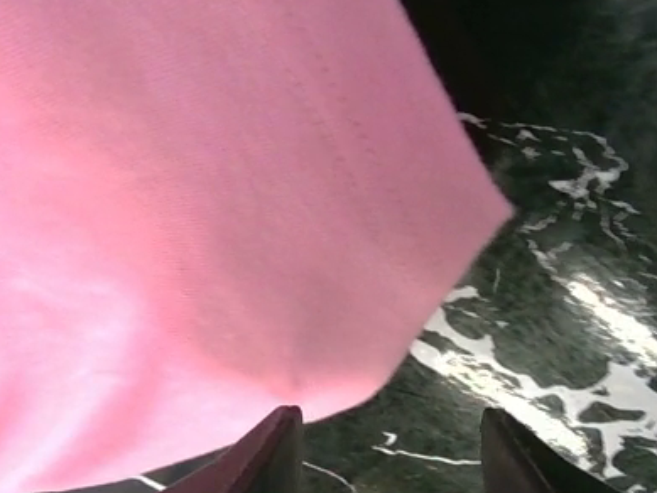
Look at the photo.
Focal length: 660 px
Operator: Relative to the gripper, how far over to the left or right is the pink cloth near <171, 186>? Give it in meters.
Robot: 0.042 m to the left
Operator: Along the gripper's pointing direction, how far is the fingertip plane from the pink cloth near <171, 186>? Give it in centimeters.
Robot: 2.3 cm
